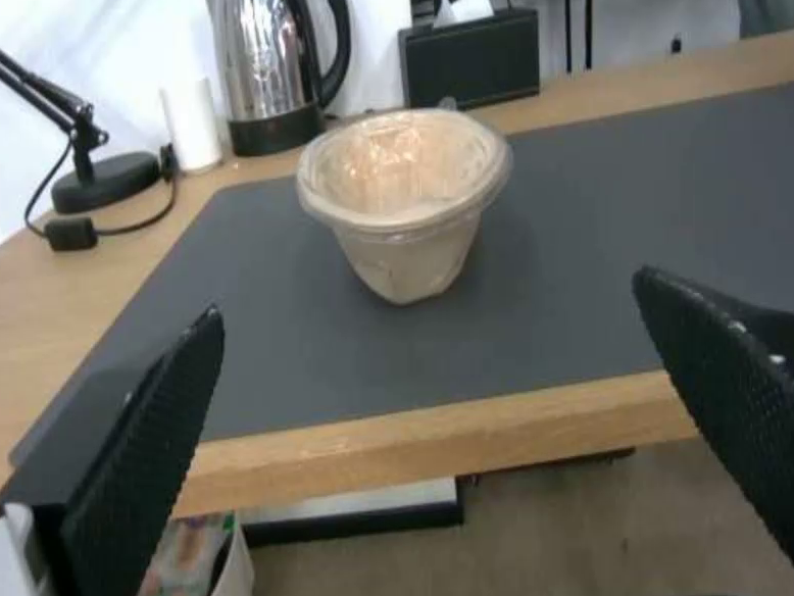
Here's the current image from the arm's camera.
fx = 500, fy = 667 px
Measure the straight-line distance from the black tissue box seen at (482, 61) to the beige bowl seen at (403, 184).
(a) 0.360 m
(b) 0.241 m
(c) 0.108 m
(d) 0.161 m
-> a
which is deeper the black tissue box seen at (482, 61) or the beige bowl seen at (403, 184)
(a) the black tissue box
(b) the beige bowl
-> a
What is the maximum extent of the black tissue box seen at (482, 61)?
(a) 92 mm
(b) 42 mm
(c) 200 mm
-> c
